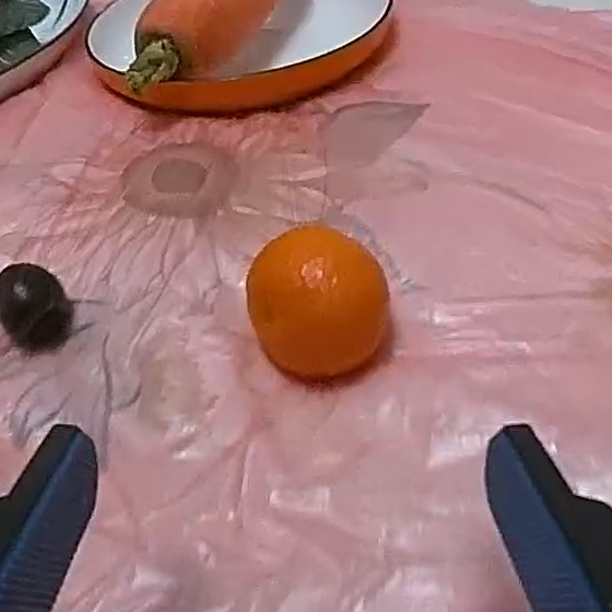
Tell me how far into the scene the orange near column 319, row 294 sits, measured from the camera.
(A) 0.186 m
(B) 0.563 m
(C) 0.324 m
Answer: (A) 0.186 m
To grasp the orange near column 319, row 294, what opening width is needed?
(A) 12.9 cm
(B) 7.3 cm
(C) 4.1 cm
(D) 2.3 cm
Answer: (C) 4.1 cm
